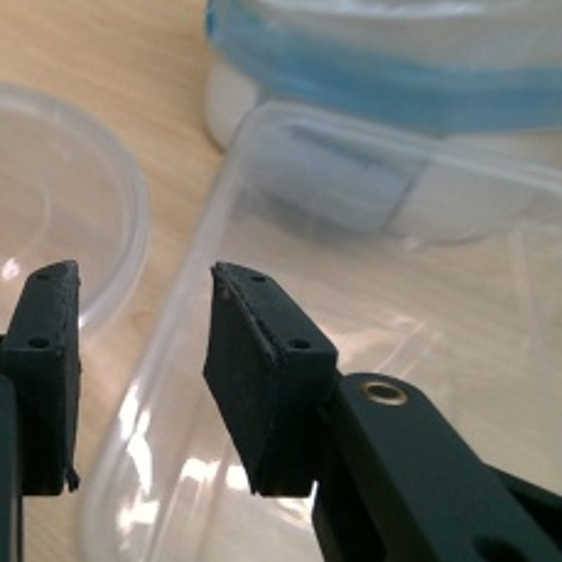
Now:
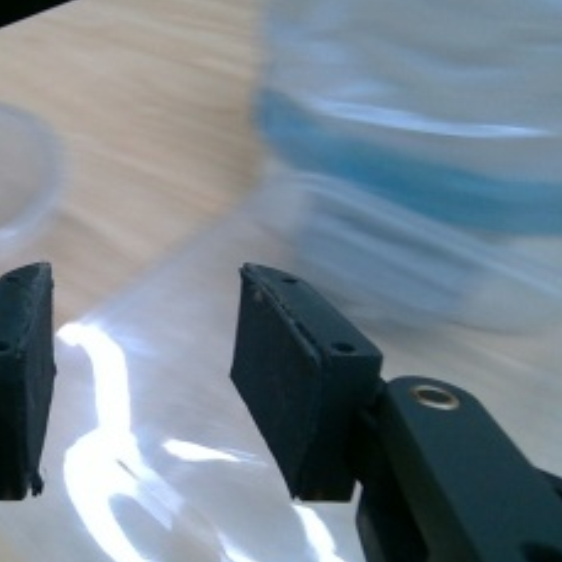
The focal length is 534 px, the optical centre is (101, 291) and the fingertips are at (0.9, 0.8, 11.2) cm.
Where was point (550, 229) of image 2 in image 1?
[491, 125]
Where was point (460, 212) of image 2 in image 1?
[404, 110]
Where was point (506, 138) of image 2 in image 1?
[451, 19]
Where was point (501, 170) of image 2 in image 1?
[446, 57]
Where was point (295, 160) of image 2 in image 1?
[244, 65]
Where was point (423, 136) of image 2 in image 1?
[368, 22]
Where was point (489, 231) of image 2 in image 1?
[432, 131]
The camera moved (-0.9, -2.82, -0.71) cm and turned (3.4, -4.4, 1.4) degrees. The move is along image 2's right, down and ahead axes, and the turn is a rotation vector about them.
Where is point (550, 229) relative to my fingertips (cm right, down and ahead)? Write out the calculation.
In image 1: (491, 125)
Lens distortion: small
Without the rotation = (491, 125) rotated by (-3.4, 4.4, -1.4) degrees = (546, 140)
Shift in y = 140 - 229 = -89 px
Pixels from centre = 140 - 291 = -151 px
Depth = (focal length · move down - pixels from centre · move ahead) / shift = (534 · (-2.82) - (-151) · (-0.71)) / (-89) = (-1505.88 - 107.21) / (-89) = -1613.09 / (-89) = 18.1 cm
Right of the camera ≈ 15.4 cm
Down from the camera ≈ -2.1 cm
Offset = (right, down, depth) - fingertips = (15.4, -2.1, 18.1) - (0.9, 0.8, 11.2) = (14.5, -2.9, 6.9) cm
Would closing now pinch that exact spot? no
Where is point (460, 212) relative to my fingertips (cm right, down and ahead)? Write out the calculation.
In image 1: (404, 110)
Lens distortion: small
Without the rotation = (404, 110) rotated by (-3.4, 4.4, -1.4) degrees = (450, 129)
Shift in y = 129 - 212 = -83 px
Pixels from centre = 129 - 291 = -162 px
Depth = (focal length · move down - pixels from centre · move ahead) / shift = (534 · (-2.82) - (-162) · (-0.71)) / (-83) = (-1505.88 - 115.02) / (-83) = -1620.9 / (-83) = 19.5 cm
Right of the camera = (x - centre x) · depth / focal length = (460 - 101) · 19.5 / 534 = 13.1 cm
Down from the camera = (y - centre y) · depth / focal length = (212 - 291) · 19.5 / 534 = -2.9 cm
Offset = (right, down, depth) - fingertips = (13.1, -2.9, 19.5) - (0.9, 0.8, 11.2) = (12.2, -3.7, 8.3) cm
Would closing now pinch that exact spot? no
